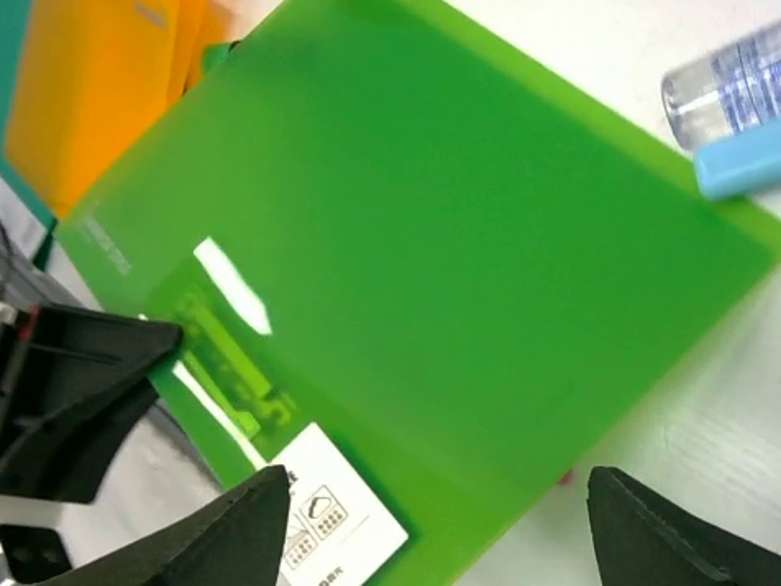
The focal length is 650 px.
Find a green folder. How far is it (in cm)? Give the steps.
Position in the image: (406, 232)
Opposite edges: (202, 452), (575, 87)
Size in the image = √((575 - 202)² + (452 - 87)²) = 522 px
Real size ≈ 24.3 cm
Distance from the camera = focal length · real size / size in the image = 650 · 24.3 / 522 = 30.3 cm
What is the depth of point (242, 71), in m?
0.359
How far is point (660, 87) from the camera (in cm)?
28.0
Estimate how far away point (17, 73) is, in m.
0.634
